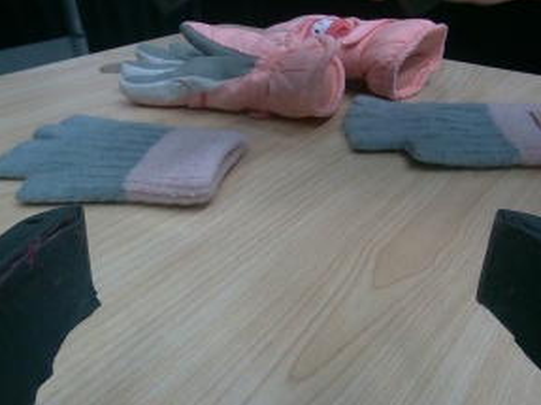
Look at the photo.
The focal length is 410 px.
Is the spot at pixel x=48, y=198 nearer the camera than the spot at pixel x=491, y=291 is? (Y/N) N
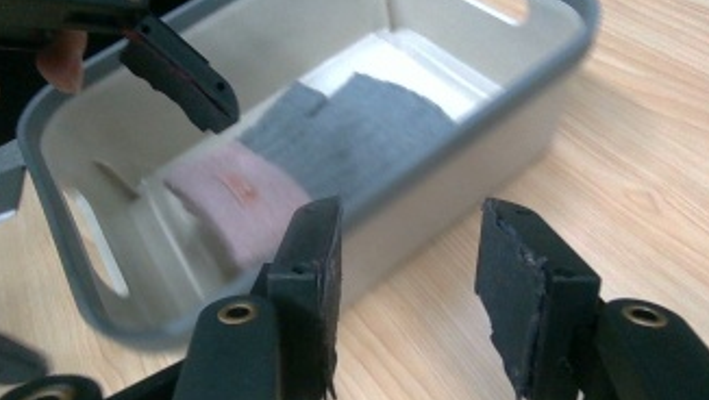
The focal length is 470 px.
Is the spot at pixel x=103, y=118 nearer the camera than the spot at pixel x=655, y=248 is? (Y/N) N
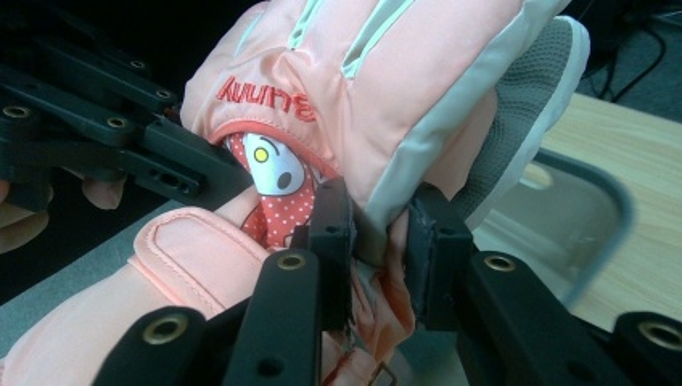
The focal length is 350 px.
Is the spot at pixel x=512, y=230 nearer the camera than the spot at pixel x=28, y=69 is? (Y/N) N
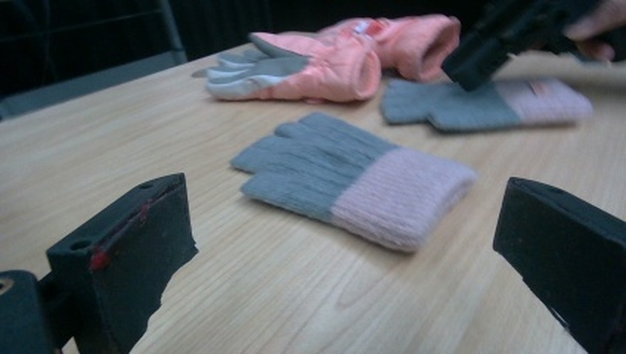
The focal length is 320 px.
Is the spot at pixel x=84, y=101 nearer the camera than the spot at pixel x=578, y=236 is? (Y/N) N
